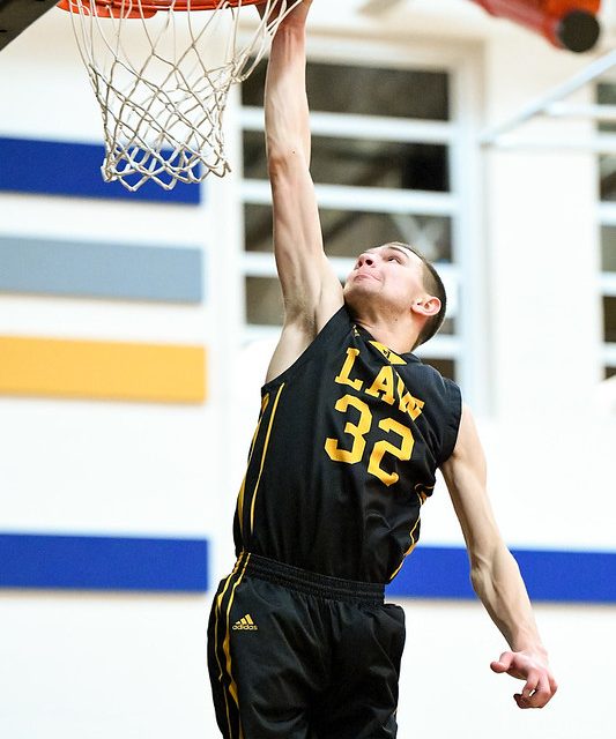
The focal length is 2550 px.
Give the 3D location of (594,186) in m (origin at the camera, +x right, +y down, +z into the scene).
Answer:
(1.45, -0.92, 12.85)

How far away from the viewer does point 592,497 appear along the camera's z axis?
475 inches

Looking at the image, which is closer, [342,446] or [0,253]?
[342,446]

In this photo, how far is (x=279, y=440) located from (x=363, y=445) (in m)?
0.21

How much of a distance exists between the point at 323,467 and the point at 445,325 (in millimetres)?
6500

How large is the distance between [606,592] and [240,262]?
2333 millimetres

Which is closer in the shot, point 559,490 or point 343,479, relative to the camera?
point 343,479

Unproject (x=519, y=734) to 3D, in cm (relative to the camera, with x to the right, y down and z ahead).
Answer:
(96, 166, 1152)

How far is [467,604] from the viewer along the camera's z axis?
11.5 meters

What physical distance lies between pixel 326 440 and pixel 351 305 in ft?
1.97

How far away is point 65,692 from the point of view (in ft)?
34.6

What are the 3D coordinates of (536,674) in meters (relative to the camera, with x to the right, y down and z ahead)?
(0.56, 0.75, 6.29)

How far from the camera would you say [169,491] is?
1095 centimetres

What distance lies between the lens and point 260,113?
12392mm

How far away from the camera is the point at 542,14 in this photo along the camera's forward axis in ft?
35.5

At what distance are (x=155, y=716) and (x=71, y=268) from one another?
6.37ft

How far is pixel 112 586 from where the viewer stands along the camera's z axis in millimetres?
10702

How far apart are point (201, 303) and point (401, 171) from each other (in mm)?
2136

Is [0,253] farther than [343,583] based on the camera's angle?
Yes

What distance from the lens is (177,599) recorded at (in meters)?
10.8

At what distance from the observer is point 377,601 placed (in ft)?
21.4
